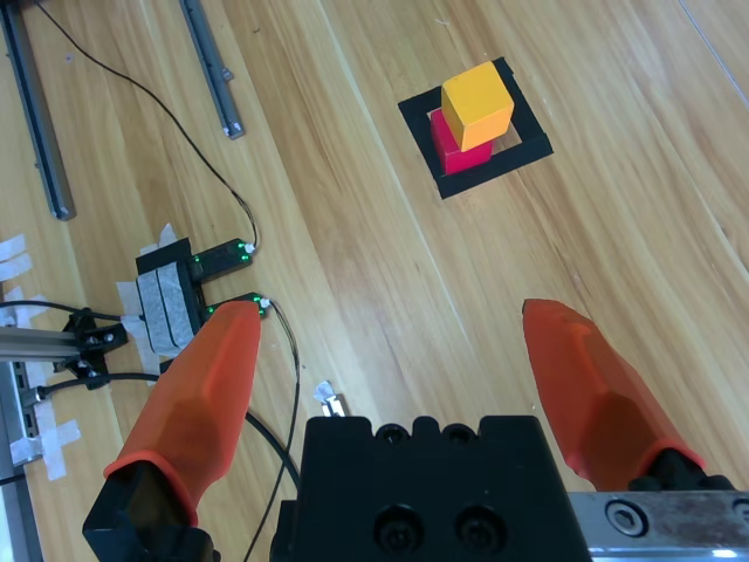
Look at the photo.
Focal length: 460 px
How must the red cube near <457, 160> translate in the camera frame (left/right, up/down, forward/back) to arrive where the yellow cube near <476, 102> is?
A. 0.4 cm to the right, 2.6 cm down, 5.6 cm back
B. 0.4 cm to the right, 2.6 cm up, 5.6 cm back
Answer:
B
Is the yellow cube near <476, 102> narrow enough for a 11 cm grip?
A. No
B. Yes
Answer:
B
Using the wrist camera's axes, express the position of the square near <534, 146> relative to the yellow cube near <476, 102> as left/right, up/down and forward/back distances.
A. 6.5 cm to the left, 1.0 cm down, 7.0 cm forward
B. 6.5 cm to the right, 1.0 cm down, 7.0 cm forward
Answer:
B
